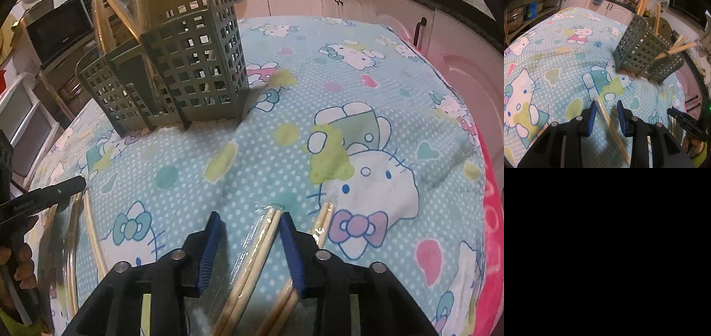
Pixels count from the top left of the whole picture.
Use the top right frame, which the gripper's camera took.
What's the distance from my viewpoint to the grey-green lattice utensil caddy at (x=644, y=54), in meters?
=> The grey-green lattice utensil caddy at (x=644, y=54) sits about 0.144 meters away.
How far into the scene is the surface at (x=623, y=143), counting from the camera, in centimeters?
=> The camera is 10.5 centimeters from the surface at (x=623, y=143).
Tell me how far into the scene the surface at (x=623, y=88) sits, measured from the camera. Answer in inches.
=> Depth: 6.2 inches.
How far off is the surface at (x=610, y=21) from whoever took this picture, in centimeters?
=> 36.7 centimeters.
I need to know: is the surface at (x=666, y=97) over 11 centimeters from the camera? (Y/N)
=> Y
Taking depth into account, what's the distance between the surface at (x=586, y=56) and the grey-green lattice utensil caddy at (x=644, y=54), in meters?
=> Estimated: 0.117 meters.
